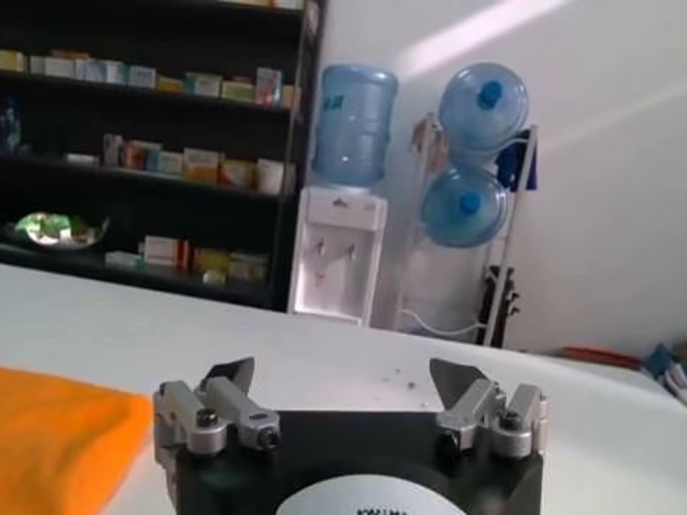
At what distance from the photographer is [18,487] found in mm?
296

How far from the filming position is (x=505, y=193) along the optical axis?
5.058ft

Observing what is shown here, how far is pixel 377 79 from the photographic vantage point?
1511 millimetres

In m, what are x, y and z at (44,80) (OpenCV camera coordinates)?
(-1.122, -0.662, 1.651)

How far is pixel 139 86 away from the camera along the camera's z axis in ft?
5.638

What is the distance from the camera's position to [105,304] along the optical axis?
61.8cm

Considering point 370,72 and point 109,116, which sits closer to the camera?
point 370,72

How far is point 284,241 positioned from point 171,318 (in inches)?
50.84

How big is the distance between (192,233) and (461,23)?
1.373m

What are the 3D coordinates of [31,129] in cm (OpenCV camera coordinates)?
(-139.5, -57.2, 196.7)

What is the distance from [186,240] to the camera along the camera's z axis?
6.355ft

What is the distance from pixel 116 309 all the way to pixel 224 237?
55.10 inches

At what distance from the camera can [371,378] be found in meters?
0.527

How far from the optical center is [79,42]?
1860 mm

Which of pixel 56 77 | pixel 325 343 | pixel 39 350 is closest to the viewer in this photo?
pixel 39 350

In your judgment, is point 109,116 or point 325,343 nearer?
point 325,343

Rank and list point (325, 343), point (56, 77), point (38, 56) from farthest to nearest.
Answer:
1. point (38, 56)
2. point (56, 77)
3. point (325, 343)

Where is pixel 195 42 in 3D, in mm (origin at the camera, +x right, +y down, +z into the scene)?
(-602, -868, 1821)

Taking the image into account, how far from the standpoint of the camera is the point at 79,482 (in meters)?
0.310

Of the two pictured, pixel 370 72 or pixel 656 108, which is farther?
pixel 656 108

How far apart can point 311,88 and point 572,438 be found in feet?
5.371

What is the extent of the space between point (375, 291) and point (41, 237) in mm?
1396

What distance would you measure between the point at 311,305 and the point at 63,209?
127.0 cm
